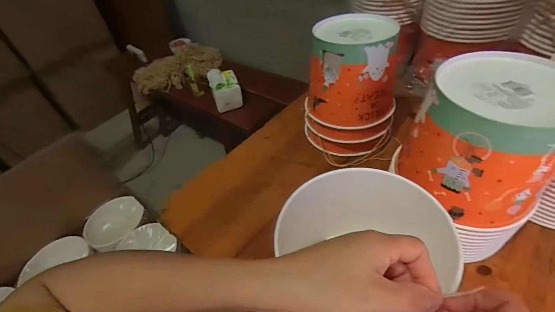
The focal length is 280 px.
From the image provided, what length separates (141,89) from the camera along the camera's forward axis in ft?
3.854

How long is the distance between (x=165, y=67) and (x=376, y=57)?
3.312 feet

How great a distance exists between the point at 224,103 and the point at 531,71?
825 mm

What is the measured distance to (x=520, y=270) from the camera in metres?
0.346

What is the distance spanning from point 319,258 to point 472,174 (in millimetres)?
188

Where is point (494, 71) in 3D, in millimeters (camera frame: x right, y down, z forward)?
(228, -88, 291)

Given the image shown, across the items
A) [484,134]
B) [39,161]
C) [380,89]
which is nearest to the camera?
[484,134]

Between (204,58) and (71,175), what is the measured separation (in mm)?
676

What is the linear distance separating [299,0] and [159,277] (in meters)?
1.148

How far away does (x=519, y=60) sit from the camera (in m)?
0.291

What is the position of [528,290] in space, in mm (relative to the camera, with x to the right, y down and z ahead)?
(302, 162, 330)

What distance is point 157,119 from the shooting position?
1.603 metres

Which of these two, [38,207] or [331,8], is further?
[331,8]

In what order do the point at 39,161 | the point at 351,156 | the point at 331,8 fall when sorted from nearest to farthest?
the point at 351,156
the point at 39,161
the point at 331,8

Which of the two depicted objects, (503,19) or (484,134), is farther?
(503,19)

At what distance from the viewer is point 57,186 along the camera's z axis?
2.735ft

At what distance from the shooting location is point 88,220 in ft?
2.547

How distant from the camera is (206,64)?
3.959 ft

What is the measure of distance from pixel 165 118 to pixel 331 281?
1659 millimetres

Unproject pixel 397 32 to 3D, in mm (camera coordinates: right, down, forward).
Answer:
(178, -182, 411)

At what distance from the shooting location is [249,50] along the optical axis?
4.658ft

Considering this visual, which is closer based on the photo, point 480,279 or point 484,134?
point 484,134

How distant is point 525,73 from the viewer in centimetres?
28.2
